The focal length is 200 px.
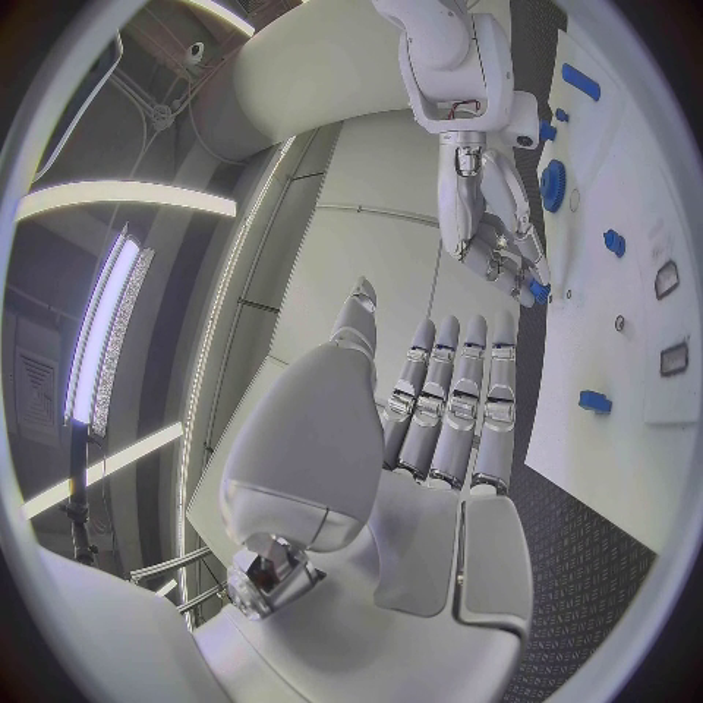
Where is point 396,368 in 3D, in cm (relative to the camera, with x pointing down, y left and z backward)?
(5.1, -18.4, -87.9)

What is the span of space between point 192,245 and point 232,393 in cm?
119.7

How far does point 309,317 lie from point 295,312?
0.342 ft

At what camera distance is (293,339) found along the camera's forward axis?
1.070 meters

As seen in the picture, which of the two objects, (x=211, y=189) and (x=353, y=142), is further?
(x=211, y=189)

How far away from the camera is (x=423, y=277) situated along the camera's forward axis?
871 mm

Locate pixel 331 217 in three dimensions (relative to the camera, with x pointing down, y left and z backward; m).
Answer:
(-0.643, 0.135, -1.068)

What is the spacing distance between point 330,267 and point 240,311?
1.057m

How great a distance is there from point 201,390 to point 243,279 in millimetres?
847

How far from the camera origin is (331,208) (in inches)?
42.37

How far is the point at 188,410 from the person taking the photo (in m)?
1.229

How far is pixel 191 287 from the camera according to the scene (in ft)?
4.498

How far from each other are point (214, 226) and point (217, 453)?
1.577 metres

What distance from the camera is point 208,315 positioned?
1258mm

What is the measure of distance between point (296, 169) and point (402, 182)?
1312 millimetres

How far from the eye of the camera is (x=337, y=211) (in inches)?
41.73

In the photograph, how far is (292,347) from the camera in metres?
1.068

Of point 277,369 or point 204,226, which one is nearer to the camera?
point 277,369

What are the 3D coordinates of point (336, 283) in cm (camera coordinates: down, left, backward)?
(-29.6, 9.7, -101.6)

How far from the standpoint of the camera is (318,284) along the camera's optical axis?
1.050m
